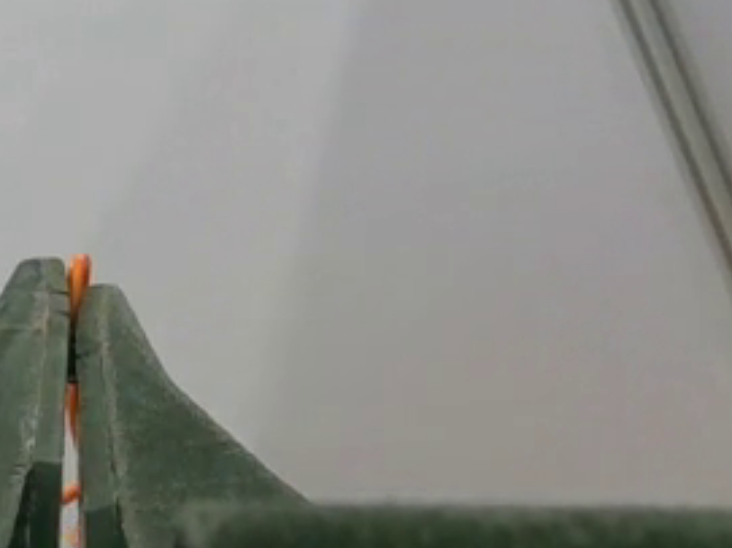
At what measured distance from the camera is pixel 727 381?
1.107 meters

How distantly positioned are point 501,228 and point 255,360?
0.242 metres

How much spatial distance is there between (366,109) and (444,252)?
12.7cm

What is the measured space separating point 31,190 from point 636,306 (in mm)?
534

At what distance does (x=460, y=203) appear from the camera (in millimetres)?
939

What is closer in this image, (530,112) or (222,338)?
(222,338)

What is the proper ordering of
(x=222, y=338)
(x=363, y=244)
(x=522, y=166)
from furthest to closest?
(x=522, y=166), (x=363, y=244), (x=222, y=338)

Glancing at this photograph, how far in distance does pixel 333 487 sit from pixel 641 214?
0.367m

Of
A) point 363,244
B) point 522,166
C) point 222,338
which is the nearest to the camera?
point 222,338

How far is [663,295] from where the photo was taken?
3.485 feet

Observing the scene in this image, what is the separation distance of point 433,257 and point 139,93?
0.269m

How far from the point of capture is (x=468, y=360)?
0.942m

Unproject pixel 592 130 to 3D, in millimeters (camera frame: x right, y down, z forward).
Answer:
(178, -120, 1017)

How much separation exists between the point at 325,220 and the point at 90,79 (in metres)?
0.207

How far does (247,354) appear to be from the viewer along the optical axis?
32.61 inches

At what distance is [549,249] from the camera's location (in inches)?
38.95

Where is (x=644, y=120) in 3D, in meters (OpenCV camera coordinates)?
(0.224, -0.132, 1.050)

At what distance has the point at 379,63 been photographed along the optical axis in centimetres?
89.5

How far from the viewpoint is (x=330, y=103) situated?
0.869 m

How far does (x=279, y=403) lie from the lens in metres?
0.844

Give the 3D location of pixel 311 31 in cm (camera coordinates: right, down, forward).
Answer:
(-4.0, -17.8, 85.8)

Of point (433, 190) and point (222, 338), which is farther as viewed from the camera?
point (433, 190)

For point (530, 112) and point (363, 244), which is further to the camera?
point (530, 112)
